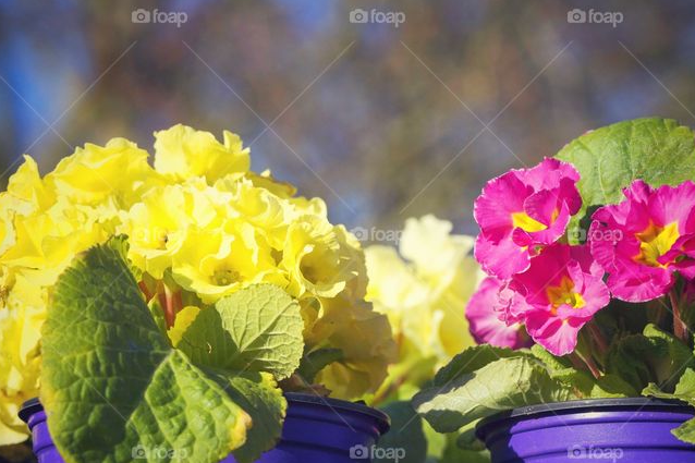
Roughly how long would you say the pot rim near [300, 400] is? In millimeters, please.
107 millimetres
